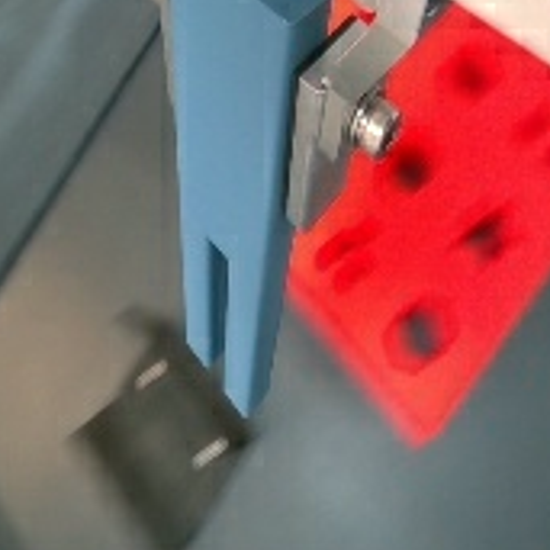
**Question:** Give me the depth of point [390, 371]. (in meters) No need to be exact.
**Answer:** Roughly 0.37m.

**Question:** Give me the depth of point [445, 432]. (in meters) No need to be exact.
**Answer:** Roughly 0.41m.

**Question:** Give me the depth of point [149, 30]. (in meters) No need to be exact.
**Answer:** Roughly 0.50m.

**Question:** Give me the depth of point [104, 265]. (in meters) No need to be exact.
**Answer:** Roughly 0.49m.

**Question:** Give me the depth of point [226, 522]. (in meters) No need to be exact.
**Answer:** Roughly 0.44m.

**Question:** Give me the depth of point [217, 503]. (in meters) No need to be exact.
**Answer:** Roughly 0.44m.

